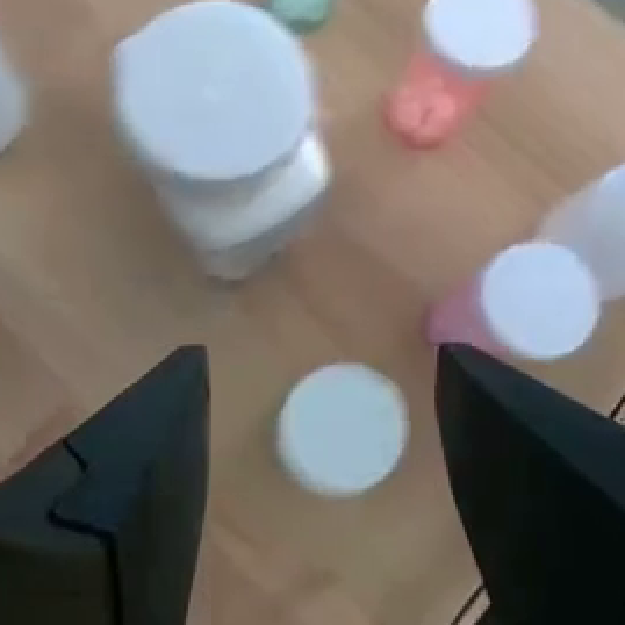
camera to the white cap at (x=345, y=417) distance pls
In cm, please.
Roughly 15.9 centimetres.
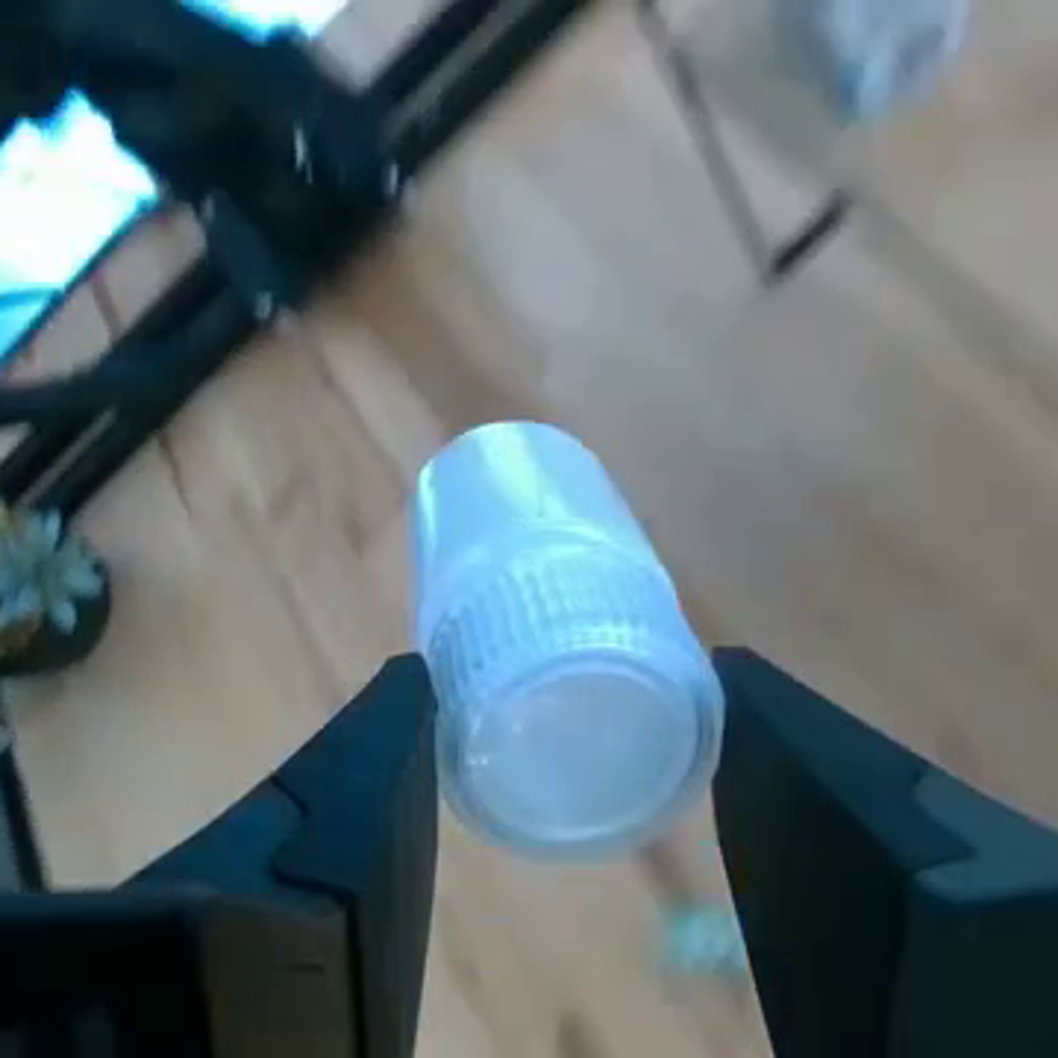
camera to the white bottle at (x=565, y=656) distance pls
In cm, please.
Roughly 9.6 centimetres.
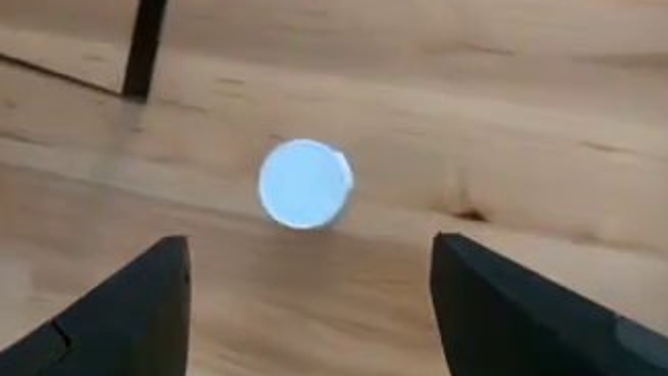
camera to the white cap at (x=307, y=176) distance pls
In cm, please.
Roughly 19.6 centimetres.
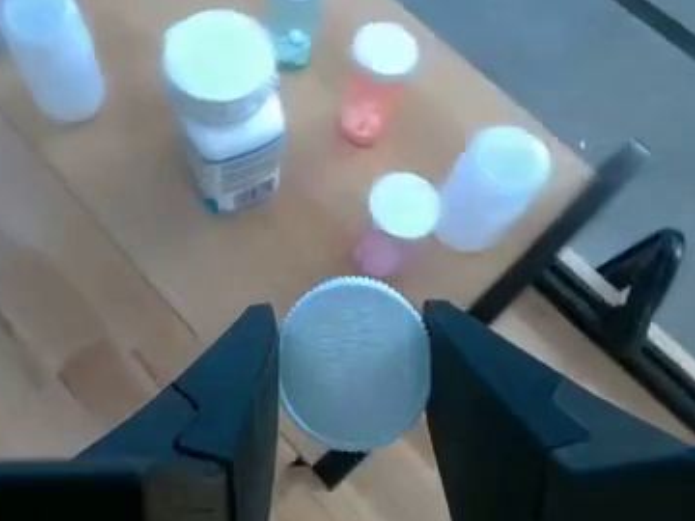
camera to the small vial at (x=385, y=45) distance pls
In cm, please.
Roughly 25.1 centimetres.
